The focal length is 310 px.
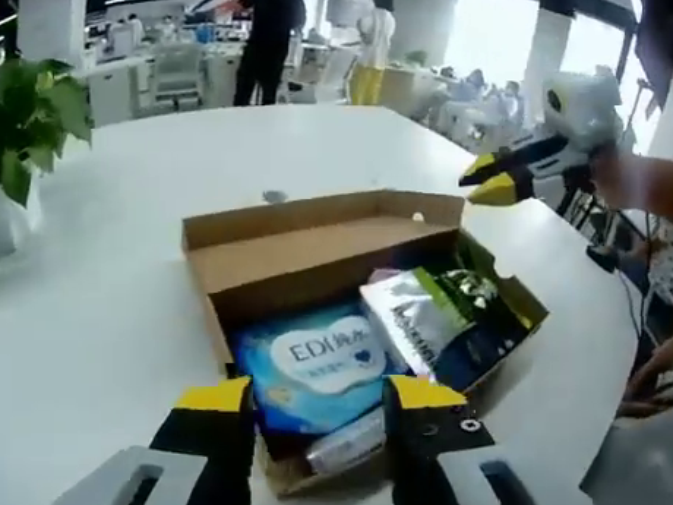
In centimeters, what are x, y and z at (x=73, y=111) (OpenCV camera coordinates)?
(-41.0, -21.8, 31.3)

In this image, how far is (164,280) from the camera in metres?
0.33

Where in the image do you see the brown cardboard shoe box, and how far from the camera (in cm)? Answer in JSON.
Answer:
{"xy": [348, 267], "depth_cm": 28.7}

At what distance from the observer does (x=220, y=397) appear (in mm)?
86

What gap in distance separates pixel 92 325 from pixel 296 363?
0.768 ft

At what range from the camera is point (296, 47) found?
168.83 inches

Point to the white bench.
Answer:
(63,334)

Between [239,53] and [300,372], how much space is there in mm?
3090

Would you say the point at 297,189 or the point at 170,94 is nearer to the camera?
the point at 297,189

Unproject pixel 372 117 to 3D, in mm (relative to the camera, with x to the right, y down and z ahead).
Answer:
(129, -468, 1003)

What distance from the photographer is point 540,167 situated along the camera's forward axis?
23.6 cm

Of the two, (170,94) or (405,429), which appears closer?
(405,429)

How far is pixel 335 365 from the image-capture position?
9.91 inches

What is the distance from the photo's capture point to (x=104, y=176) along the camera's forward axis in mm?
480

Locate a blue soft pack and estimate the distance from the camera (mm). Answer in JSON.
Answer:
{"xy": [319, 363], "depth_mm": 250}

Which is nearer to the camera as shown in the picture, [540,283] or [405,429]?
[405,429]

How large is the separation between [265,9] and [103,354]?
2.72 metres

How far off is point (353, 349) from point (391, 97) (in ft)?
13.94

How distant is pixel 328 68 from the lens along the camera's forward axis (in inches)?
84.56

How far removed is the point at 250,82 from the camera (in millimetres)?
2390
